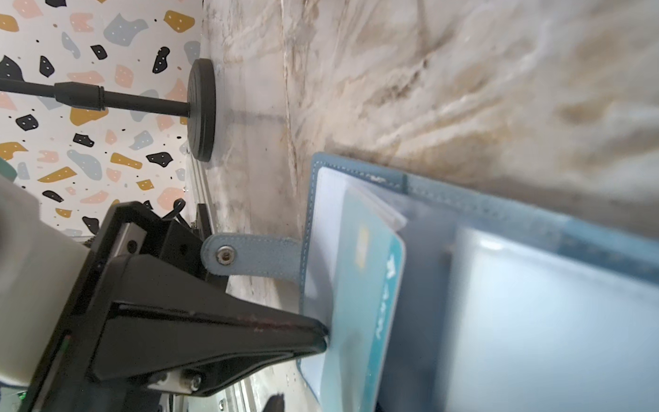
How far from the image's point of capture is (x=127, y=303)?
0.11m

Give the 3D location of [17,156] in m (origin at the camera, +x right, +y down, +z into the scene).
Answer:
(-0.508, -0.075, 0.507)

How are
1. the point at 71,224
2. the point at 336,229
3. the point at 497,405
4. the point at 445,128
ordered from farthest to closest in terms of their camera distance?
the point at 71,224
the point at 336,229
the point at 445,128
the point at 497,405

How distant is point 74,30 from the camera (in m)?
0.44

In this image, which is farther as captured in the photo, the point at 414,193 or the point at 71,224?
the point at 71,224

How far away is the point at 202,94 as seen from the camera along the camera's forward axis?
13.80 inches

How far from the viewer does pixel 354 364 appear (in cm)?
9.2

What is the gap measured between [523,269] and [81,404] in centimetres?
13.8

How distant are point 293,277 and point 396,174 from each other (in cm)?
8.5

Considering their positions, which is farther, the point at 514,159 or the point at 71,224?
the point at 71,224

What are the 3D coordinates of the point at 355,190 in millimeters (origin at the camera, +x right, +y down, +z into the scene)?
(8, -4, 106)

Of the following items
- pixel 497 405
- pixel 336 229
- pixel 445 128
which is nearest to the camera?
pixel 497 405

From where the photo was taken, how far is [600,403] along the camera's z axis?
5.1 cm

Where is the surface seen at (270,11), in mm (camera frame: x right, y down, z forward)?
(-37, -110, 201)

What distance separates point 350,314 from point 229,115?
0.827 feet

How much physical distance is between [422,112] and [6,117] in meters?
0.65

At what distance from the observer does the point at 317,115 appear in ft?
0.48

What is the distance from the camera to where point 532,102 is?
67 mm

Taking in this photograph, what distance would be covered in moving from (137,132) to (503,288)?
24.81 inches

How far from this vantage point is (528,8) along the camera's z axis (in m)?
0.07

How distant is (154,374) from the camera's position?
110 mm

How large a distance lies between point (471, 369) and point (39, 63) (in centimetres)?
62.5

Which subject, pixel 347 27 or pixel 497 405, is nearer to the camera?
pixel 497 405
